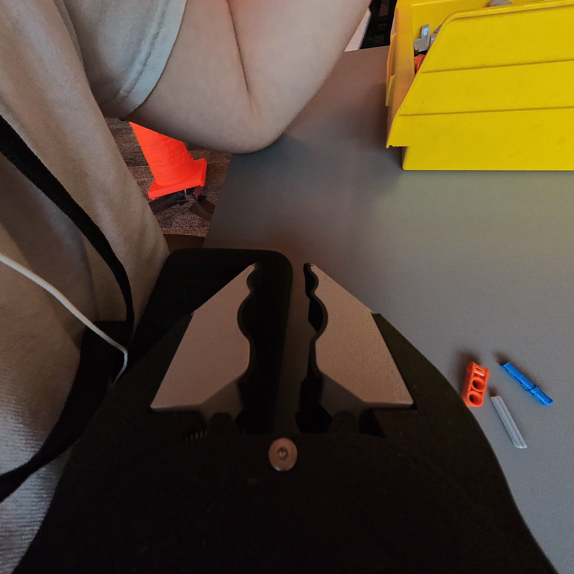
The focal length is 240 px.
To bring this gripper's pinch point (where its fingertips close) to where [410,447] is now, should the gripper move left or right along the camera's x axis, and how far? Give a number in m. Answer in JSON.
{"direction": "right", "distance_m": 0.030}

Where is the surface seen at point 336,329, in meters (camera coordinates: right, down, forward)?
(0.018, 0.015, 0.087)

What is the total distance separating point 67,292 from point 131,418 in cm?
11.4

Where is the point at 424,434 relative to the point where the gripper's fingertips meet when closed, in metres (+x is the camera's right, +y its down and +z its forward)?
(0.034, 0.048, -0.096)

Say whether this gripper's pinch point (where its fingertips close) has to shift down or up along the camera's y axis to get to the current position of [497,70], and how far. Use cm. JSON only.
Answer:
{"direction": "up", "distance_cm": 11.2}

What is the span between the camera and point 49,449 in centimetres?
10.3

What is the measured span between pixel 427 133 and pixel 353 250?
0.335 feet

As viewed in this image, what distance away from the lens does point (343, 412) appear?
0.060m

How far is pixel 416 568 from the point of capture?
3.7cm

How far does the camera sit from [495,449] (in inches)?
4.79

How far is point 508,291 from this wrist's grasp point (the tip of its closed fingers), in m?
0.146

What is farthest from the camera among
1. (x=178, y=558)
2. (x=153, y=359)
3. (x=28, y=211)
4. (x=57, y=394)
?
(x=28, y=211)

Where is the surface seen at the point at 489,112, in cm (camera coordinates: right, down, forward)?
(13.5, -11.6, 16.0)

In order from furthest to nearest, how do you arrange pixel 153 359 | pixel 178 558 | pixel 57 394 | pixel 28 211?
pixel 28 211 → pixel 57 394 → pixel 153 359 → pixel 178 558

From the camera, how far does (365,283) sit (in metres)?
0.174

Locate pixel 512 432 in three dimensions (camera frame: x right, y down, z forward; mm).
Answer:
(113, 73, 121)

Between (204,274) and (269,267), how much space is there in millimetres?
48

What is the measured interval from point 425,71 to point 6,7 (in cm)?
20.2

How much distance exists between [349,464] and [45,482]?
143mm

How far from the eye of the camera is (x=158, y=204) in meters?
1.251

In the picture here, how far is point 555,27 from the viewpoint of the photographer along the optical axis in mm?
119

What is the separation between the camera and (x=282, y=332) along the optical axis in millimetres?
157

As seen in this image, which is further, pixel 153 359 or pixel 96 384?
pixel 96 384

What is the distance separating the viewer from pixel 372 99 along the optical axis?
0.274m

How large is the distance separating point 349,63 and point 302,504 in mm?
440

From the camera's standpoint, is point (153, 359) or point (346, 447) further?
point (153, 359)
